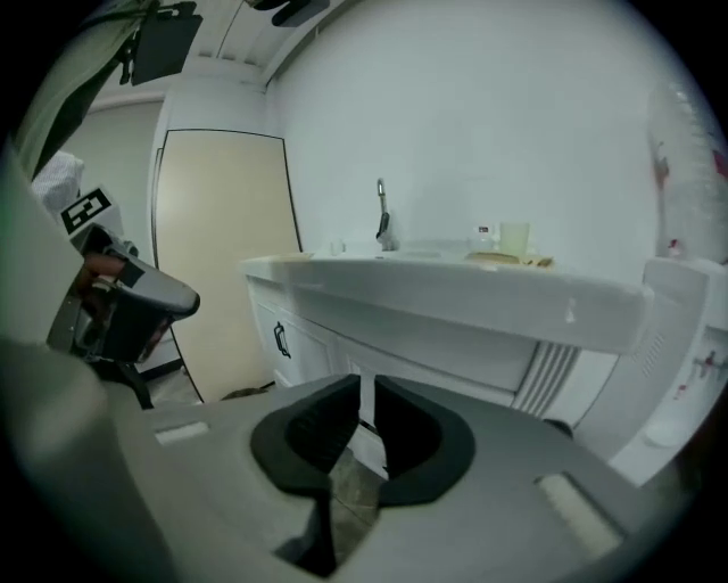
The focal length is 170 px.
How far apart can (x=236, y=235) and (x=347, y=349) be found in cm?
104.3

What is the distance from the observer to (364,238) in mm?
797

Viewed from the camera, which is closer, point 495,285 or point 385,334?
point 495,285

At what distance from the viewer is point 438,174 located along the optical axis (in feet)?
1.696

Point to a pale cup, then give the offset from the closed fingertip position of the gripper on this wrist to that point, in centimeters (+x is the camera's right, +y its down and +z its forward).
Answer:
(514,238), offset (37.9, -18.4, 23.2)

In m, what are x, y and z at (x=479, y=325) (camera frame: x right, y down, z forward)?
(0.085, 0.025, 0.113)

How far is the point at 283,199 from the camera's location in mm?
1091

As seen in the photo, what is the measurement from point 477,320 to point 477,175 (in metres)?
0.586

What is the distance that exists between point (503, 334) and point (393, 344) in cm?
13.8

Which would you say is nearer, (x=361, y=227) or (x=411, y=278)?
(x=411, y=278)

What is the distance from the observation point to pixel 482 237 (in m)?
0.400

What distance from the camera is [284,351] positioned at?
540mm

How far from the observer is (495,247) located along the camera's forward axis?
0.378 metres

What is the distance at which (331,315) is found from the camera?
309 millimetres

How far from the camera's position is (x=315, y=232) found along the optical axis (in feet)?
3.354

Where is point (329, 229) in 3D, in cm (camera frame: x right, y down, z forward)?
(-20.5, -35.3, 93.8)

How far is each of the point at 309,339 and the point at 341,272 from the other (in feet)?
0.884

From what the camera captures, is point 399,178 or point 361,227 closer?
point 399,178
